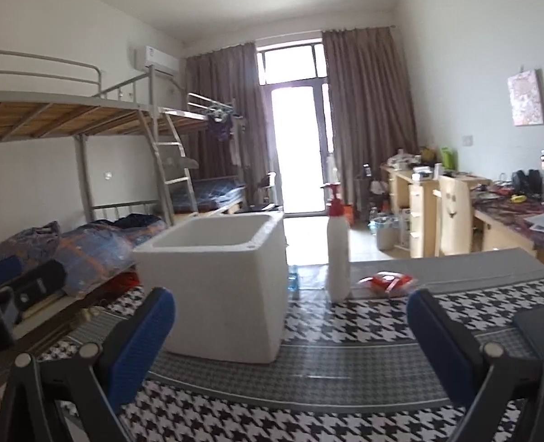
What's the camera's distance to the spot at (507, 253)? 0.472 m
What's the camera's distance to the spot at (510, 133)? 1.156 m
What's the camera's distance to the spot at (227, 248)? 0.296 m
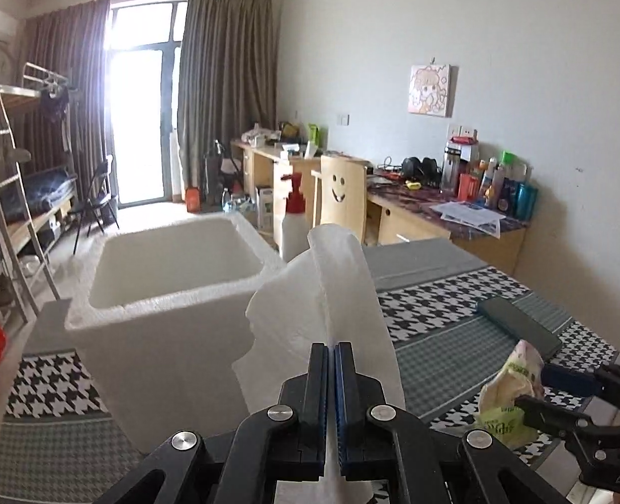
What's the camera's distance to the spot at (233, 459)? 0.057 m
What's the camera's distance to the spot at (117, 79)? 2.700 m
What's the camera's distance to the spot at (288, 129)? 2.916 m
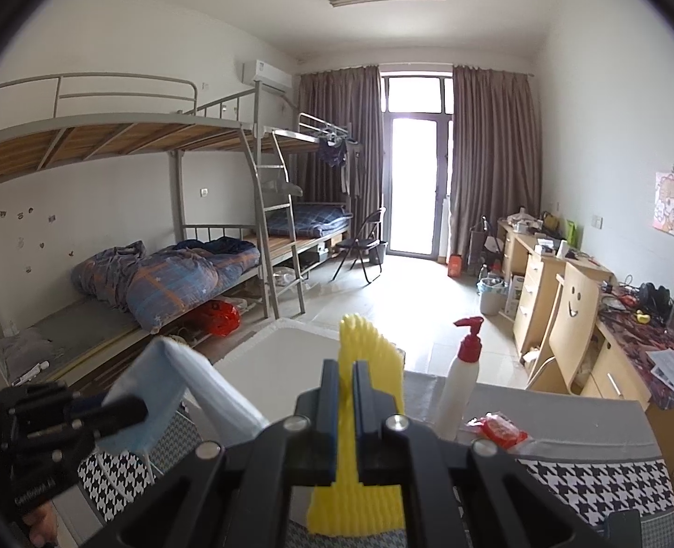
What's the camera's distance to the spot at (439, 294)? 2.731 m
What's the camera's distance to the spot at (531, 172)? 2.758 m
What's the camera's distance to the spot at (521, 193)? 2.915 m
